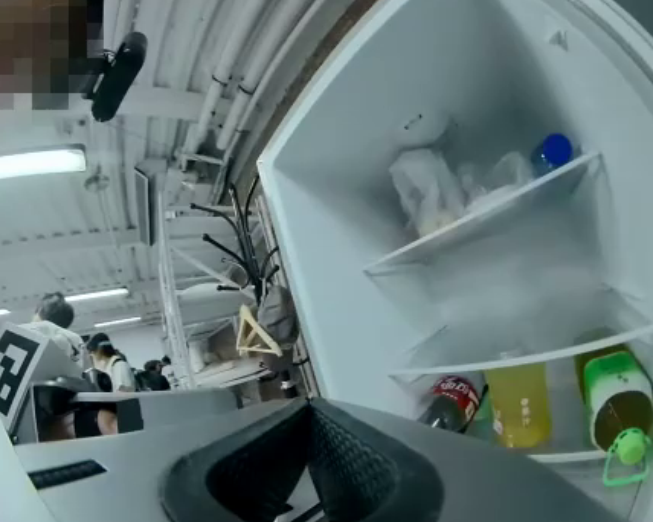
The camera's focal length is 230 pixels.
What's the range from the camera to the bag at [426, 191]? [inches] Round it.

18 inches from the camera.

I need to know which is nearer the camera, pixel [96, 284] or pixel [369, 150].

Going with pixel [369, 150].

Check: pixel [409, 315] nearer than 30 inches to camera? (Y/N)

Y

Could you check which is nearer to the camera, pixel [95, 286] or pixel [235, 299]?

Pixel [235, 299] is nearer the lens.

the depth at pixel [423, 138]? [inches] Round it.

The depth is 17 inches.

What is the distance between the bag at [426, 191] and pixel [96, 284], measured point to point? [inches] Round it.

About 199 inches, straight-line.

Tell me the distance between the camera and pixel [429, 119]. [inches] Round it.

About 15 inches from the camera.

